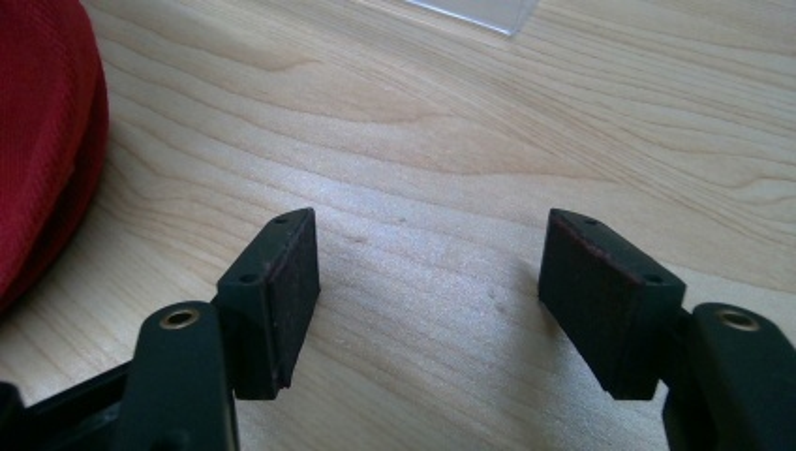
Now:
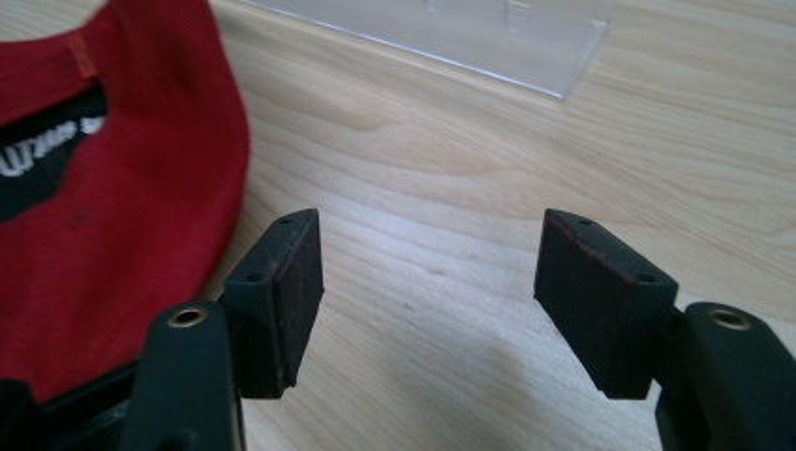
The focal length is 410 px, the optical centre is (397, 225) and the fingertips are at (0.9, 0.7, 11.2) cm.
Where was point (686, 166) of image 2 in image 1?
[646, 112]
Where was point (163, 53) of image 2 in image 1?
out of view
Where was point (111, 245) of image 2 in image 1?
out of view
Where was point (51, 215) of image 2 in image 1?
out of view
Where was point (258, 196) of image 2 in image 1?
[133, 150]
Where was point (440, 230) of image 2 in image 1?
[362, 189]
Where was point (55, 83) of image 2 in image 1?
out of view
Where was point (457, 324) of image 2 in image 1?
[378, 302]
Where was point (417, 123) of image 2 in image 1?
[340, 62]
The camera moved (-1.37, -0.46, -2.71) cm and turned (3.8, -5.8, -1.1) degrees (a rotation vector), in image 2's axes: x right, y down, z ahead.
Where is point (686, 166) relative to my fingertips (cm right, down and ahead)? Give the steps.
Match in image 1: (646, 112)
Lens distortion: small
Corrected for the turn = (646, 112) rotated by (-3.8, 5.8, 1.1) degrees = (704, 139)
Disparity in y = 139 − 166 = -27 px
Pixels from centre = 139 − 225 = -86 px
Depth = (focal length × move down − pixels from centre × move ahead) ÷ disparity = (410 × (-0.46) − (-86) × (-2.71)) ÷ (-27) = (-188.6 − 233.06) ÷ (-27) = -421.66 ÷ (-27) = 15.6 cm
Right of the camera = (x − centre x) × depth ÷ focal length = (686 − 397) × 15.6 ÷ 410 = 11.0 cm
Down from the camera = (y − centre y) × depth ÷ focal length = (166 − 225) × 15.6 ÷ 410 = -2.2 cm
Offset = (right, down, depth) − fingertips = (11.0, -2.2, 15.6) − (0.9, 0.7, 11.2) = (10.1, -2.9, 4.4) cm
Would closing now pinch that exact spot? no
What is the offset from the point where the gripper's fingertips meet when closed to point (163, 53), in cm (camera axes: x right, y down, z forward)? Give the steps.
Match in image 1: out of view, so can't triangulate
Depth ≈ 17.2 cm
Right of the camera = (x − centre x) × depth ÷ focal length = (163 − 397) × 17.2 ÷ 410 = -9.8 cm
Down from the camera = (y − centre y) × depth ÷ focal length = (53 − 225) × 17.2 ÷ 410 = -7.2 cm
Offset = (right, down, depth) − fingertips = (-9.8, -7.2, 17.2) − (0.9, 0.7, 11.2) = (-10.7, -7.9, 6.0) cm
Would closing now pinch that exact spot? no
